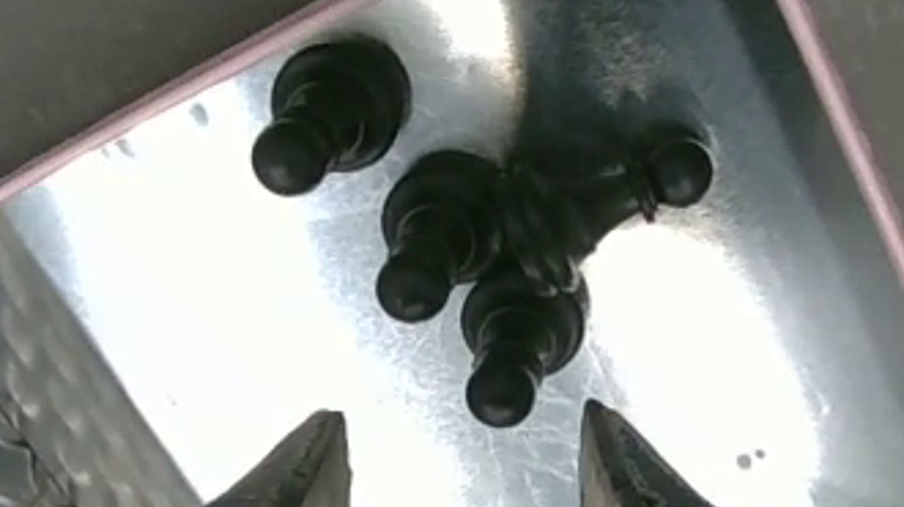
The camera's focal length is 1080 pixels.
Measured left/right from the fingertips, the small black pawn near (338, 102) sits 0.8 in left.
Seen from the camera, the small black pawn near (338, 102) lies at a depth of 6.4 in.
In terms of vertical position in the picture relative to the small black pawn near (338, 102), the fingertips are further down.
